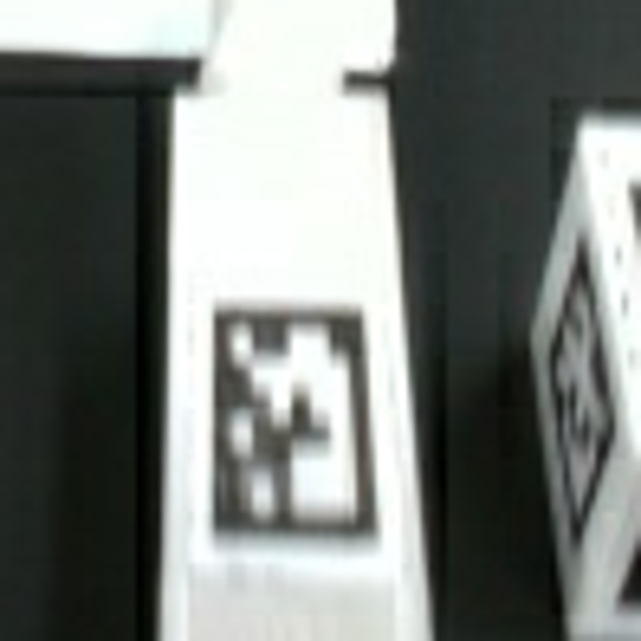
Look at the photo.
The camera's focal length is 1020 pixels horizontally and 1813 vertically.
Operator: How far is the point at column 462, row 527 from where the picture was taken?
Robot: 15.8 centimeters, roughly.
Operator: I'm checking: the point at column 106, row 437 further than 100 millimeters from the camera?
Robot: Yes
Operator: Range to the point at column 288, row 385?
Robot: Depth: 12.5 centimeters.
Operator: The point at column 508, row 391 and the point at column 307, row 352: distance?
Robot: Around 5.1 centimeters, point to point.
